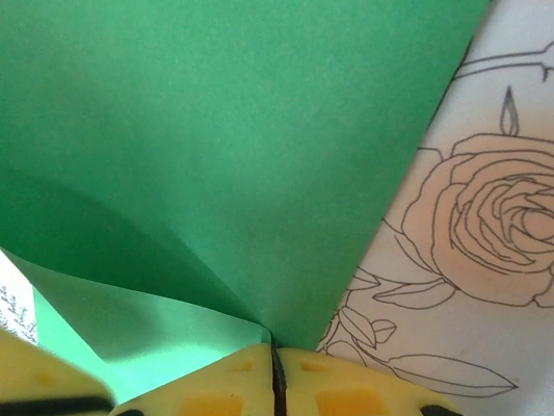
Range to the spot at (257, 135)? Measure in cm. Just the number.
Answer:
7.1
